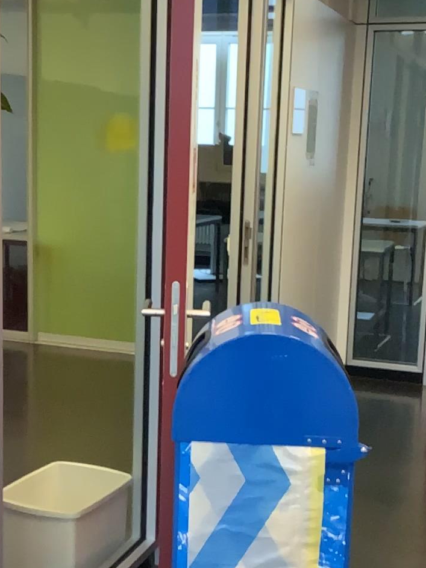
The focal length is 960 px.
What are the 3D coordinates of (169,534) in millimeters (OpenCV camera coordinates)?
(-91, 527, 2014)

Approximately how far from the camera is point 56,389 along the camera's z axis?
3.00 meters

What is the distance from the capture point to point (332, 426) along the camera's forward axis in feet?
6.23

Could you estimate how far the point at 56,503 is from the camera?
2.69m

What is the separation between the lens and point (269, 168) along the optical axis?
14.8 ft

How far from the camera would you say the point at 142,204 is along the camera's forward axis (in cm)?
308

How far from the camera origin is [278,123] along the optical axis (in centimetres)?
449

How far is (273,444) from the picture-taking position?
192 centimetres

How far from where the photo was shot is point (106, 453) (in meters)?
3.17

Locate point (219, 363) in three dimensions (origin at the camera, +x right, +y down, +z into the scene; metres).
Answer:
(0.01, 0.16, 1.91)

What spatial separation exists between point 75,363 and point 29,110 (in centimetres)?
79

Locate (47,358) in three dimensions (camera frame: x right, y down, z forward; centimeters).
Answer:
(-51, 23, 295)

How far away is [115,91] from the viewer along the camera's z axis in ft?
9.84
